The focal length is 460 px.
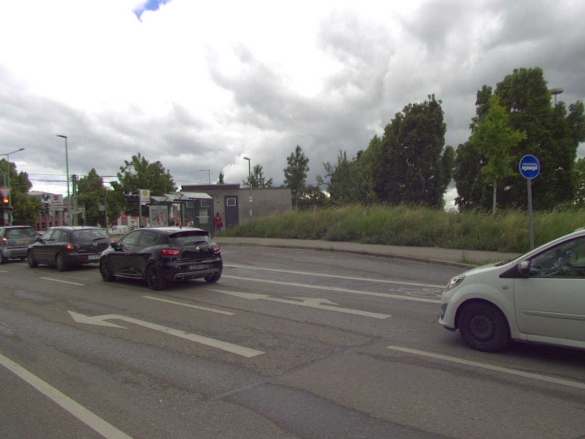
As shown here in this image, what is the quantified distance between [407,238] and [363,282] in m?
8.73

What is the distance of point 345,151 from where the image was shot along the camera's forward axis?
34005 millimetres

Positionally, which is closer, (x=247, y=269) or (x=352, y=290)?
(x=352, y=290)

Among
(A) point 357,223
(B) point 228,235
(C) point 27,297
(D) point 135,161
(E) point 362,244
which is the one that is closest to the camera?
(C) point 27,297

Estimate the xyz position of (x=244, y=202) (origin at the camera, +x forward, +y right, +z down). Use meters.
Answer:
(36.11, -3.71, -1.29)

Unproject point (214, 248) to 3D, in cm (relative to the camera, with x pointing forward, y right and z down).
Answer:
(1139, -189, 70)

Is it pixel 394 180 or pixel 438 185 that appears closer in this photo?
pixel 438 185

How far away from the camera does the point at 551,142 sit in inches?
929

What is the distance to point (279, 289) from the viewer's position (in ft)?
33.5

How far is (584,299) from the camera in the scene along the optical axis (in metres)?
4.33

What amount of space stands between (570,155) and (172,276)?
22.2 m

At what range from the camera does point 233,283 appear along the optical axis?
11429 mm

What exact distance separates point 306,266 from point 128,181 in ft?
97.2

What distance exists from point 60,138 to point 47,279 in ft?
87.2

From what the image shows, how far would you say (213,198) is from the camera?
117ft

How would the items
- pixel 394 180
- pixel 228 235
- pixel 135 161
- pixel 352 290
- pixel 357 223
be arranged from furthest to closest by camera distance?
pixel 135 161, pixel 394 180, pixel 228 235, pixel 357 223, pixel 352 290

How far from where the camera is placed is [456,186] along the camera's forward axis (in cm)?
2817

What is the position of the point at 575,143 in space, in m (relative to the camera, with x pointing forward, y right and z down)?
(24.33, 15.56, -4.03)

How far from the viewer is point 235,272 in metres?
13.8

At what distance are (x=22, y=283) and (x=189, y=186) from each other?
2161cm

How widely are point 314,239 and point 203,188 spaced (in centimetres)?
1409

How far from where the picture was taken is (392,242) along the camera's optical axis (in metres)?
19.7

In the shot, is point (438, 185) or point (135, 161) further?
point (135, 161)
